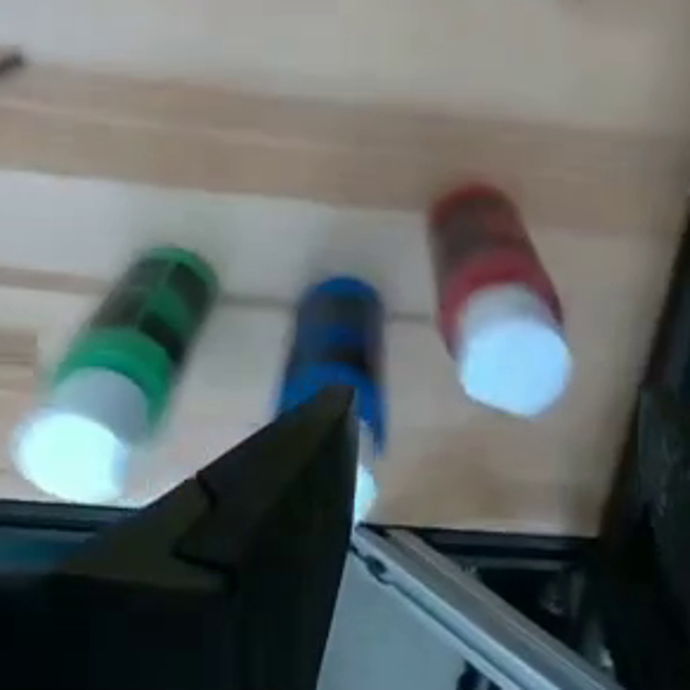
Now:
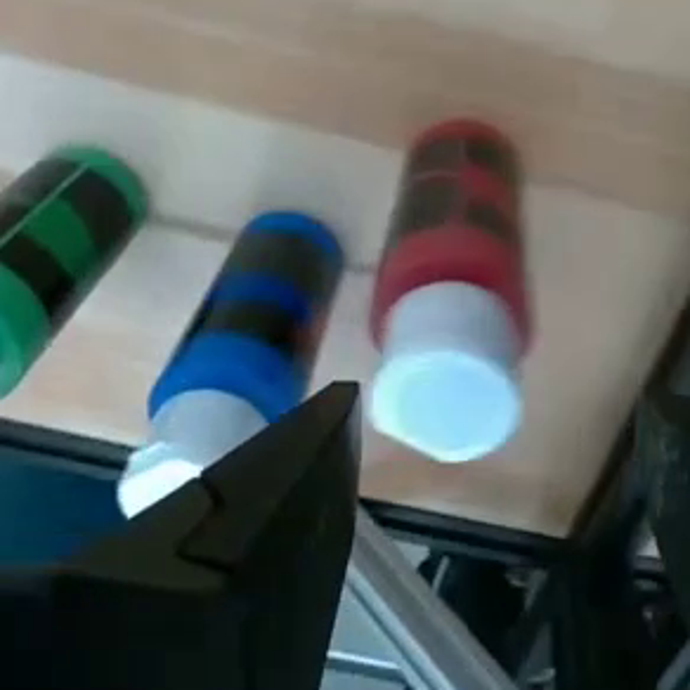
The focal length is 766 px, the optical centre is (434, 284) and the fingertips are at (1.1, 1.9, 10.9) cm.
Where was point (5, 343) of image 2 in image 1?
[155, 391]
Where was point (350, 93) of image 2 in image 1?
[376, 175]
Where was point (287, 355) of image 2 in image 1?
[370, 377]
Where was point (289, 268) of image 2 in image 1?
[348, 318]
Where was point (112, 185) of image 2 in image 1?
[195, 274]
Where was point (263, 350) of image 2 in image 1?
[352, 375]
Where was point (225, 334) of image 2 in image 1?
[320, 364]
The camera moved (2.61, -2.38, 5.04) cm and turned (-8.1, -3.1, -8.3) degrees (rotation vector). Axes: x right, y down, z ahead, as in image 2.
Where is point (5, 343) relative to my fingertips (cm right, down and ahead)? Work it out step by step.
Match in image 1: (155, 391)
Lens distortion: small
With the camera's turn undone = (155, 391) rotated by (8.1, 3.1, 8.3) degrees = (198, 244)
Parallax in x = 198 - 5 = 193 px
Pixels from centre = 198 - 434 = -236 px
Depth = (focal length · move right - pixels from centre · move ahead) / parallax = (766 · 2.61 - (-236) · 5.04) / 193 = (1999.26 - (-1189.44)) / 193 = 3188.7 / 193 = 16.5 cm
Right of the camera = (x - centre x) · depth / focal length = (5 - 434) · 16.5 / 766 = -9.2 cm
Down from the camera = (y - centre y) · depth / focal length = (343 - 284) · 16.5 / 766 = 1.3 cm
From the fingertips = (right, down, depth) - fingertips = (-9.2, 1.3, 16.5) - (1.1, 1.9, 10.9) = (-10.3, -0.6, 5.6) cm
Between the fingers? no
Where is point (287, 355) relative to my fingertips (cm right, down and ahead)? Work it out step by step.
Match in image 1: (370, 377)
Lens distortion: small
With the camera's turn undone = (370, 377) rotated by (8.1, 3.1, 8.3) degrees = (407, 261)
Parallax in x = 407 - 287 = 120 px
Pixels from centre = 407 - 434 = -27 px
Depth = (focal length · move right - pixels from centre · move ahead) / parallax = (766 · 2.61 - (-27) · 5.04) / 120 = (1999.26 - (-136.08)) / 120 = 2135.34 / 120 = 17.8 cm
Right of the camera = (x - centre x) · depth / focal length = (287 - 434) · 17.8 / 766 = -3.4 cm
Down from the camera = (y - centre y) · depth / focal length = (355 - 284) · 17.8 / 766 = 1.6 cm
From the fingertips = (right, down, depth) - fingertips = (-3.4, 1.6, 17.8) - (1.1, 1.9, 10.9) = (-4.5, -0.3, 6.9) cm
Between the fingers? no
